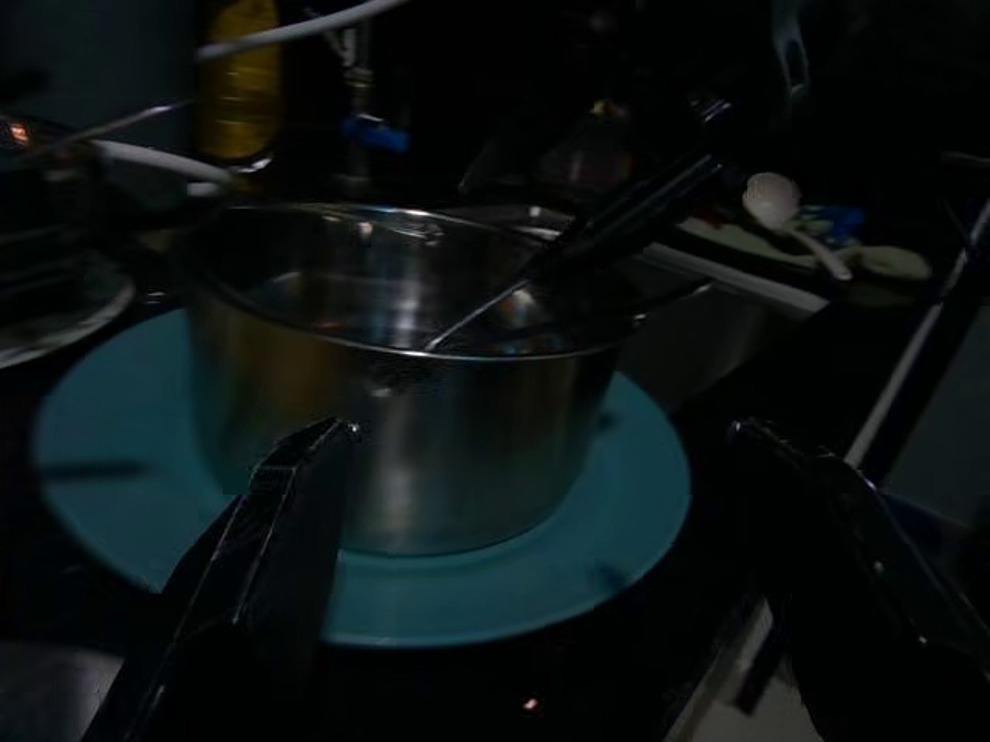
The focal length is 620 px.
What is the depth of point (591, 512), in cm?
21.1
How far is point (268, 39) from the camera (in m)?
0.49
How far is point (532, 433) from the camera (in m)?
0.18
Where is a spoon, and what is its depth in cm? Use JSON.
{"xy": [771, 200], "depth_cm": 79.7}
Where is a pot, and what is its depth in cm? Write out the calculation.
Location: (500, 464)
Edges: (194, 358), (598, 405)
Size in pixels = sqrt((598 - 194)^2 + (405 - 358)^2) = 407 px
Physical size ≈ 12.3 cm
Depth = focal length * physical size / size in pixels = 620 * 12.3 / 407 = 18.7 cm
